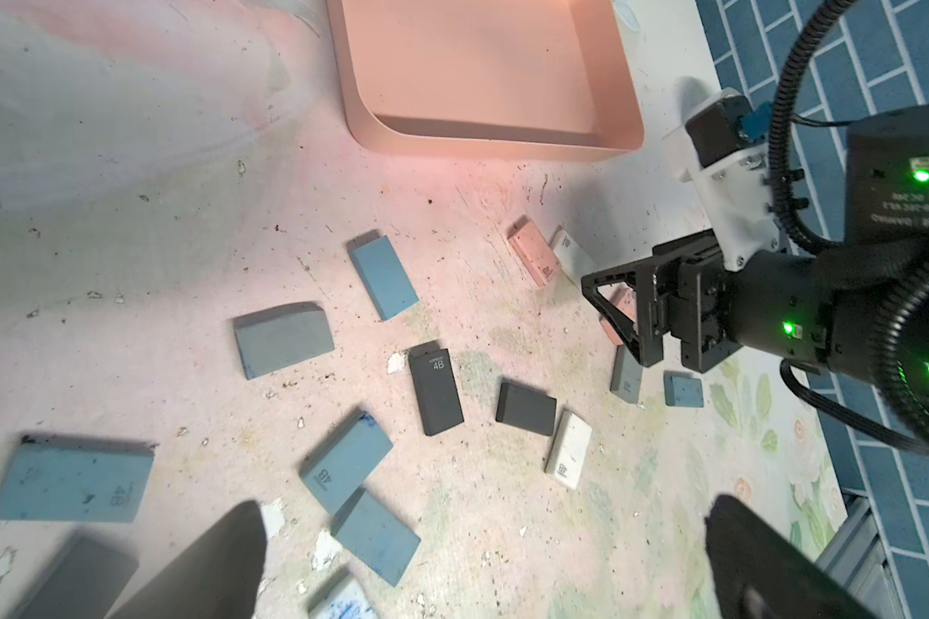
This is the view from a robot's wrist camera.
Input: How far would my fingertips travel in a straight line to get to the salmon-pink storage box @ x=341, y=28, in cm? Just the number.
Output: 26.6
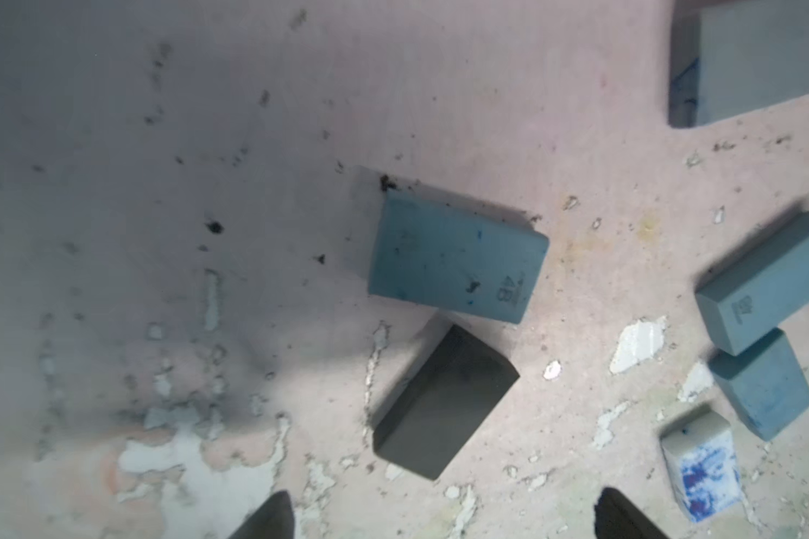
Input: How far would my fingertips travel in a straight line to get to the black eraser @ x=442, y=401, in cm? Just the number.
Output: 2.3
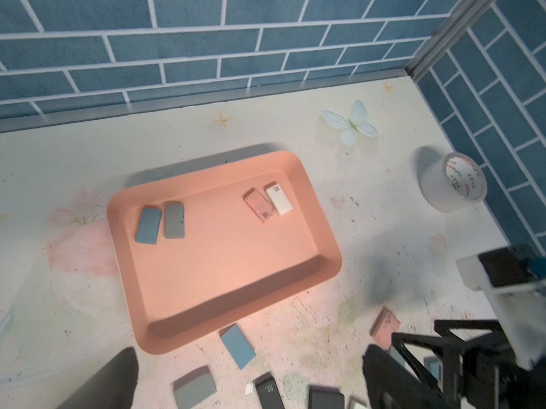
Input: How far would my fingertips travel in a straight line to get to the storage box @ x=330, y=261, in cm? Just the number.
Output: 26.3
